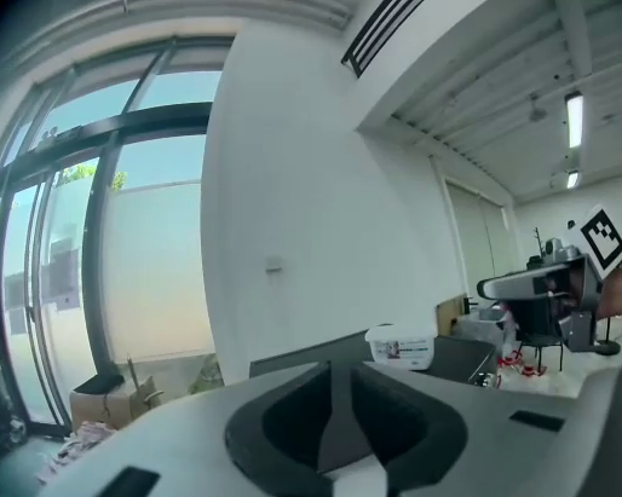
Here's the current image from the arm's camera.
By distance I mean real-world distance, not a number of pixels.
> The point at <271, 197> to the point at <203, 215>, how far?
40.7 centimetres
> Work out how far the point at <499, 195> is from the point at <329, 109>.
429.0 centimetres
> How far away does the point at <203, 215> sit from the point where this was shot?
98.0 centimetres
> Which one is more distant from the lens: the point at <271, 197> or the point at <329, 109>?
the point at <329, 109>
